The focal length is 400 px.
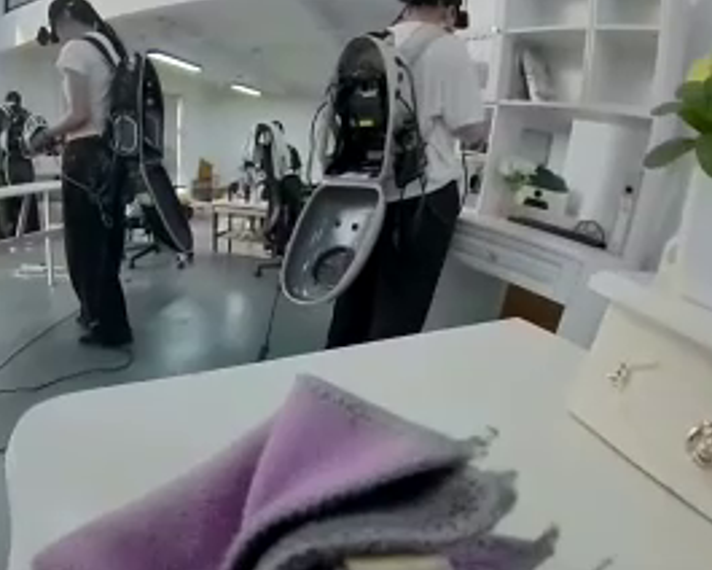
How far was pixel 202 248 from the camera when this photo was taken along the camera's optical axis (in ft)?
12.824

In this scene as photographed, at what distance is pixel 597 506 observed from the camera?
0.552 ft

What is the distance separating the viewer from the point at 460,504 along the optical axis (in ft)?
0.243

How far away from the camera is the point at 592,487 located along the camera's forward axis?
0.181 m

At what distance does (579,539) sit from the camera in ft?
0.481

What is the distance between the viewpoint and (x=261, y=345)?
205.7cm

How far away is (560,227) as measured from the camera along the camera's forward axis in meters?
1.794

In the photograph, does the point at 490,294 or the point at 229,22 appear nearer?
the point at 490,294

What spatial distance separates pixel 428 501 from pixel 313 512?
0.079ft

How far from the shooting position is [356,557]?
2.59 inches

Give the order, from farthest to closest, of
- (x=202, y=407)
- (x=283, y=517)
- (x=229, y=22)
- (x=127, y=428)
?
(x=229, y=22), (x=202, y=407), (x=127, y=428), (x=283, y=517)

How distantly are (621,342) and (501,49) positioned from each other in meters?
1.922

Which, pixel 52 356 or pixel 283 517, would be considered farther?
pixel 52 356

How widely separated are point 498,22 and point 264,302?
2024 mm

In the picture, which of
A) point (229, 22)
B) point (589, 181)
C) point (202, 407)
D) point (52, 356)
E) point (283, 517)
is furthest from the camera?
point (229, 22)

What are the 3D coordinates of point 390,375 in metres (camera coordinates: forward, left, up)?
(0.266, -0.024, -0.059)

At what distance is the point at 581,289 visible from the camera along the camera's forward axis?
127.7cm

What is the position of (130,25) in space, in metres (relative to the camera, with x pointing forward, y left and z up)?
(3.638, 2.186, 2.854)

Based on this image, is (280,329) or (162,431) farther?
(280,329)

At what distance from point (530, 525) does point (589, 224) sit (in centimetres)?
191.1

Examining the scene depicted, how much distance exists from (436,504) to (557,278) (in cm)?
138.6

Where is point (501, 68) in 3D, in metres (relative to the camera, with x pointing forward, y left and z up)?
(1.763, -0.653, 0.959)

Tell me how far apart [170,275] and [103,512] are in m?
3.161
